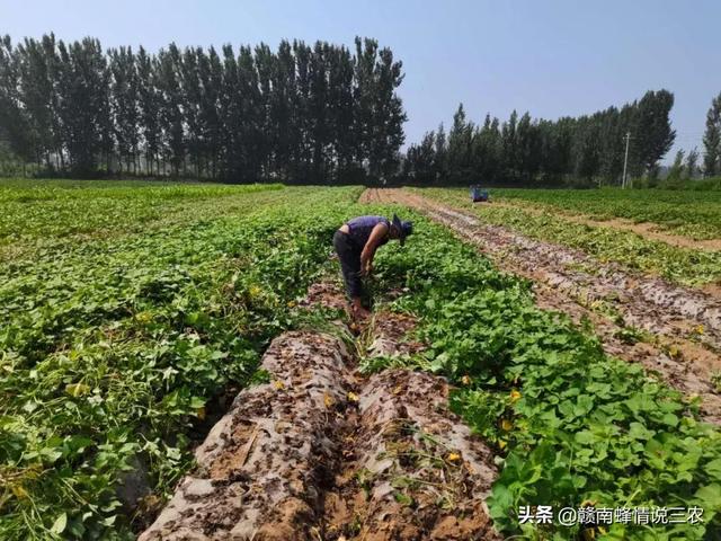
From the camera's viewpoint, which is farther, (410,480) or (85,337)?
(85,337)

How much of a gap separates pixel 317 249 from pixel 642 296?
6.39 meters

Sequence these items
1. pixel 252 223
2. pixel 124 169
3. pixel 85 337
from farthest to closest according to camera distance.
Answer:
pixel 124 169 > pixel 252 223 > pixel 85 337

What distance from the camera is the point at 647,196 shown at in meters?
37.5

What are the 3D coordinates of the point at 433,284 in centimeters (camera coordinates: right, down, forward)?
(116, 22, 753)

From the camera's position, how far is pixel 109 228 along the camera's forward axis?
13180 mm

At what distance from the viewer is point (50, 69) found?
64.6 metres

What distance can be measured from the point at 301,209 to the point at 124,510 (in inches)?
653

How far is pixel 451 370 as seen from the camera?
15.7 ft

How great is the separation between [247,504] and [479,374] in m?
2.49

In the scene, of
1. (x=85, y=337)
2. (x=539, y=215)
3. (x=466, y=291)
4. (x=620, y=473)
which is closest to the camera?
(x=620, y=473)

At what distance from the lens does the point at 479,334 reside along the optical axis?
4875 mm

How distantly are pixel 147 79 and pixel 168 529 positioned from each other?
256 feet

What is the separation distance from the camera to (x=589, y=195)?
39094mm

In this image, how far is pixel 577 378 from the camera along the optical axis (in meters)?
3.67

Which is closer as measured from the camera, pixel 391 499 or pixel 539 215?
pixel 391 499

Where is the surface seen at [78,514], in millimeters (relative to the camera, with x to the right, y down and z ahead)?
(-1658, 1433, 2770)

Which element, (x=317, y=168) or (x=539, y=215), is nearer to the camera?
(x=539, y=215)

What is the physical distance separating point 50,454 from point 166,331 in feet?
6.23

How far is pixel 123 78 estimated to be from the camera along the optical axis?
67.9 metres

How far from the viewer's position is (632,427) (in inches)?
115

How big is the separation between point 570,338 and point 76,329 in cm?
479

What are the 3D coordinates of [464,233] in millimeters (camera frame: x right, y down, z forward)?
(3729, -1310, 16875)
